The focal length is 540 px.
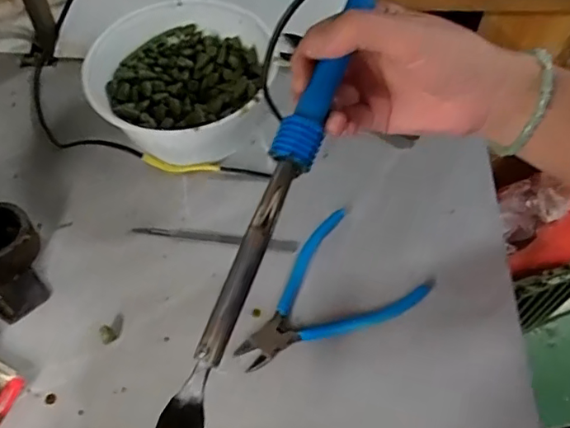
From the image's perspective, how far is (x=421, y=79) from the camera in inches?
12.56

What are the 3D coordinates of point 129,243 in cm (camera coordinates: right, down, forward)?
(-13.4, 2.6, 45.5)

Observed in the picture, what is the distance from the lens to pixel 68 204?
0.476 meters

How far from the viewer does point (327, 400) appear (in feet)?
1.248

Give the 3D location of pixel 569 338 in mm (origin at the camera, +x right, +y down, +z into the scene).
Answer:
(612, 270, 1177)

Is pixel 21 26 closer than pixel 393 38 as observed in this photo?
No

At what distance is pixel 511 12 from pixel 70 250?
0.552 meters

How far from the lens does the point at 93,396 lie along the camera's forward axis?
1.258ft

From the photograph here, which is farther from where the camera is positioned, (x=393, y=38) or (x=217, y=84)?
(x=217, y=84)

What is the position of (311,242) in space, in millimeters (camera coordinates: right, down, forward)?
(22, 24, 451)

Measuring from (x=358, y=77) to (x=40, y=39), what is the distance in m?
0.425

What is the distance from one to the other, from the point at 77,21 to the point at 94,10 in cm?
2.4

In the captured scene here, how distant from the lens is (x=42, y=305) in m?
0.422

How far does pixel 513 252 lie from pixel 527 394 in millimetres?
490

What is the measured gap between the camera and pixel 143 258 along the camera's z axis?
1.463 feet

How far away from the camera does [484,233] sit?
1.507 feet

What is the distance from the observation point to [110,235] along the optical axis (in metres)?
0.461

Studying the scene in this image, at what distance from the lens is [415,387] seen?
1.277ft

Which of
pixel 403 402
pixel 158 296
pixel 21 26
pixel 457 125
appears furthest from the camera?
pixel 21 26

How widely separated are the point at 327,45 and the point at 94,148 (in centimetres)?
27.9

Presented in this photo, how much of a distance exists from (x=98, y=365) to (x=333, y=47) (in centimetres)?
28.3

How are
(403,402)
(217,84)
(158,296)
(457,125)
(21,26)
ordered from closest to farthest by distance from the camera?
(457,125)
(403,402)
(158,296)
(217,84)
(21,26)
